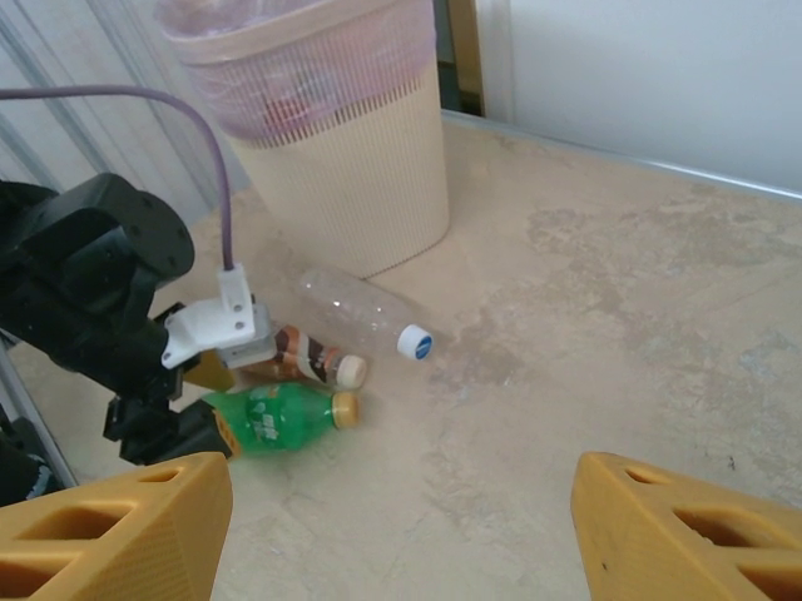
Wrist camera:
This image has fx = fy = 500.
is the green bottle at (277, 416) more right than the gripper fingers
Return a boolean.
false
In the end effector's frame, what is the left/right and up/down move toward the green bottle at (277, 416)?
10.8 centimeters to the left and 20.9 centimeters down
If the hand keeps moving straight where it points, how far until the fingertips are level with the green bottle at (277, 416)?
26.2 centimeters
